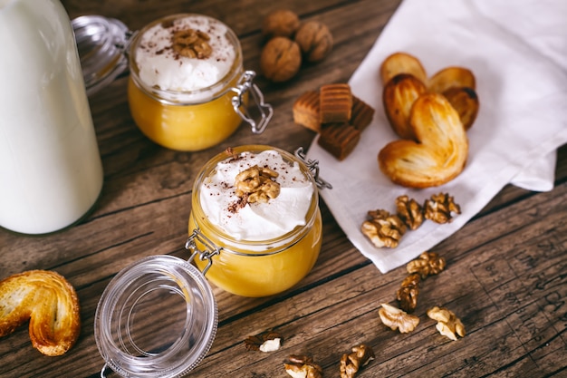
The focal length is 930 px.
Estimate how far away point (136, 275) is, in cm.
58.7
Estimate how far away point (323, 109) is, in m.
0.663
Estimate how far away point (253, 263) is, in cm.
58.1
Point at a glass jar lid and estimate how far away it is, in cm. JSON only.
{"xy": [100, 49], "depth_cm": 71.3}
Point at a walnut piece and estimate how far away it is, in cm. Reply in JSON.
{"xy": [257, 184], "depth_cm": 56.9}
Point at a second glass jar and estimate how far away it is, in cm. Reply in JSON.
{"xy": [254, 255], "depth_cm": 57.4}
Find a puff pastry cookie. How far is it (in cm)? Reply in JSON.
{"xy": [428, 146], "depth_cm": 67.0}
